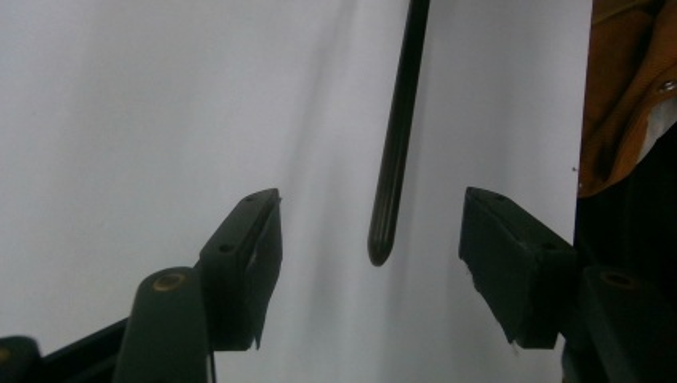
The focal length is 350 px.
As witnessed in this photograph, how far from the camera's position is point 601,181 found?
0.22 metres

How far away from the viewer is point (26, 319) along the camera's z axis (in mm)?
152

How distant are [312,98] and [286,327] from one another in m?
0.11

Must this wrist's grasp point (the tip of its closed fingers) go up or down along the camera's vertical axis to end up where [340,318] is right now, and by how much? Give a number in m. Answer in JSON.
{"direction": "down", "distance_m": 0.050}

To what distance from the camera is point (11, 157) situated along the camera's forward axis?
0.16 meters

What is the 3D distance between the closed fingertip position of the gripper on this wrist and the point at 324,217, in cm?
5.3

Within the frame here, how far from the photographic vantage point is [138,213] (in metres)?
0.16

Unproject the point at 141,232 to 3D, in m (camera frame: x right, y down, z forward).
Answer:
(-0.092, 0.019, 0.160)

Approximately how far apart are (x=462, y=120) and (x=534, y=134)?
1.45 inches

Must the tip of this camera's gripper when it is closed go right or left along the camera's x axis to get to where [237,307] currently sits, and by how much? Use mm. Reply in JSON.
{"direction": "left", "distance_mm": 30}

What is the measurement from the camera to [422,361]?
0.15 metres

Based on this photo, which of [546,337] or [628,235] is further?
[628,235]

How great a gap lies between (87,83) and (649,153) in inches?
13.00

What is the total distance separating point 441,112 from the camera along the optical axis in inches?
6.86

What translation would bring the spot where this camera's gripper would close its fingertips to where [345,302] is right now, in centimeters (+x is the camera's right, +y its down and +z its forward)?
(-0.7, 4.3, 4.4)

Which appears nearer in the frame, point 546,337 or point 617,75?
point 546,337

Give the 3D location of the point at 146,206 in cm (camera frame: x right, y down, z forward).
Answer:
(-9.1, 0.7, 16.2)

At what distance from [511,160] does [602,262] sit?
0.402 feet

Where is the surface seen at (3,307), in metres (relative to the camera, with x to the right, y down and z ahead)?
(-0.148, 0.051, 0.152)

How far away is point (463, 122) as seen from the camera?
174 mm

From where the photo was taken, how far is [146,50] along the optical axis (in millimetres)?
174

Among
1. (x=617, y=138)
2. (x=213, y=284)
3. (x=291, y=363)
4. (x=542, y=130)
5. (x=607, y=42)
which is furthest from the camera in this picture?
(x=607, y=42)

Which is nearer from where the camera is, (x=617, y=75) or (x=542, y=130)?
(x=542, y=130)

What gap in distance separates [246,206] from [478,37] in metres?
0.16

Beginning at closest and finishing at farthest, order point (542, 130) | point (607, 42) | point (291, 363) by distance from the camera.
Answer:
point (291, 363), point (542, 130), point (607, 42)

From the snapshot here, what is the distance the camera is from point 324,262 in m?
0.16

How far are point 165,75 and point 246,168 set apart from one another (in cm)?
6.4
